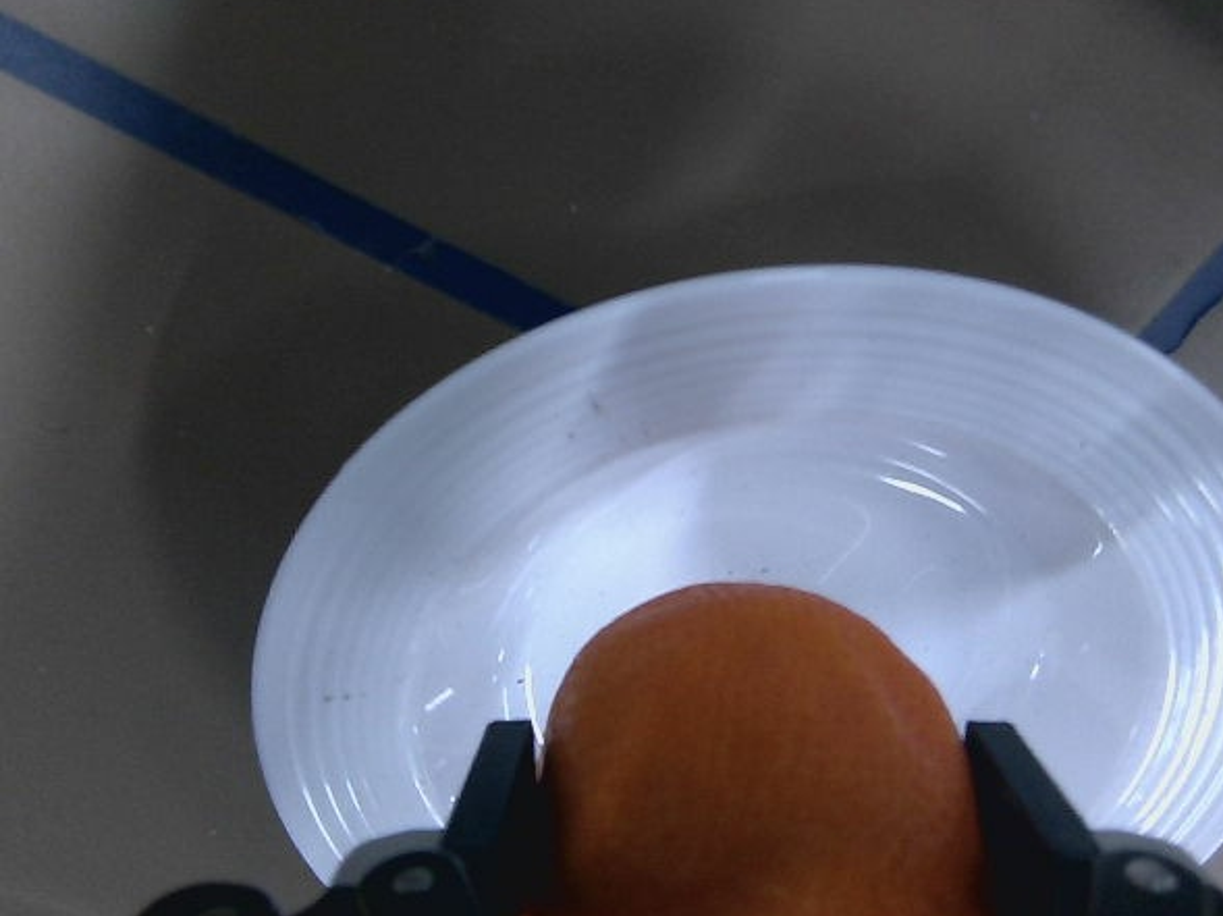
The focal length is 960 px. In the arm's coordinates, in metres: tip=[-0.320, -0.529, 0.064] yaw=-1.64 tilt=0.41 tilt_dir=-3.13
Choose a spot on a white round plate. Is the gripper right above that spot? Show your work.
White round plate: pixel (958, 458)
Where the gripper would land: (714, 547)
Offset right in the image ≈ 0.048 m
Offset up in the image ≈ 0.028 m
Image right, in the arm's axes = (cos(yaw), sin(yaw)) = (cos(-1.64), sin(-1.64)) = (-0.069, -0.998)
Image up, in the arm's axes = (-sin(yaw), cos(yaw)) = (0.998, -0.069)
Move = offset right × image right + offset up × image up = 0.048 × (-0.069, -0.998) + 0.028 × (0.998, -0.069) = (0.025, -0.050) m
Target = tip + move = (-0.320, -0.529) + (0.025, -0.050) = (-0.295, -0.579) m
Length of the move = √(0.025² + (-0.050)²) = 0.056 m
Lined up (within 0.02 m)? 0.056 ≥ 0.02, so no
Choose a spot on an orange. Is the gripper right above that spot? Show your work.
Orange: pixel (754, 759)
Where the gripper would land: (714, 547)
Offset right in the image ≈ -0.002 m
Offset up in the image ≈ 0.030 m (as if seen from straight overhead; perspective puts the point's pixel below the landing spot)
Image right, in the arm's axes = (cos(yaw), sin(yaw)) = (cos(-1.64), sin(-1.64)) = (-0.069, -0.998)
Image up, in the arm's axes = (-sin(yaw), cos(yaw)) = (0.998, -0.069)
Move = offset right × image right + offset up × image up = -0.002 × (-0.069, -0.998) + 0.030 × (0.998, -0.069) = (0.030, 0.000) m
Target = tip + move = (-0.320, -0.529) + (0.030, 0.000) = (-0.290, -0.529) m
Length of the move = √(0.030² + 0.000²) = 0.030 m
Lined up (within 0.02 m)? 0.030 ≥ 0.02, so no
